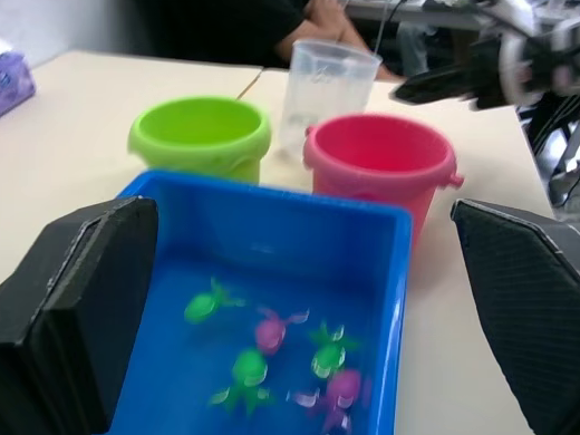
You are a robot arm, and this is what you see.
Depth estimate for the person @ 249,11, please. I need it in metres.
0.891 m.

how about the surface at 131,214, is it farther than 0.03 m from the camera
Yes.

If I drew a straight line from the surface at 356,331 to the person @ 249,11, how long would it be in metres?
0.797 m.

